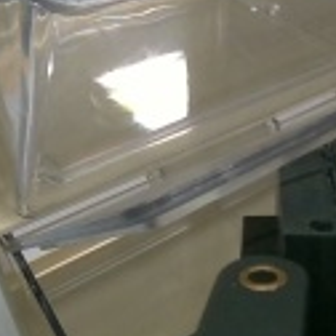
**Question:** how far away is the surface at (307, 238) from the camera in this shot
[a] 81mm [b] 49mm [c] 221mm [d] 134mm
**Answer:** a

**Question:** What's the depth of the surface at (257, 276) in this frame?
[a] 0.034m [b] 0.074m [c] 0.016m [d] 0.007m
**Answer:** b

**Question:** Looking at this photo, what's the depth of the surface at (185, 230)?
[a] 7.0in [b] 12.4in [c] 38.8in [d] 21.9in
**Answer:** b

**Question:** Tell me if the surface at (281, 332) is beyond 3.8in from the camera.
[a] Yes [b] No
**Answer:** b

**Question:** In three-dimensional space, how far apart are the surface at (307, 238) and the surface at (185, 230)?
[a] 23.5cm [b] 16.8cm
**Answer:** a

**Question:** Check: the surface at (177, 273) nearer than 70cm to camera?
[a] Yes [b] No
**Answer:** a

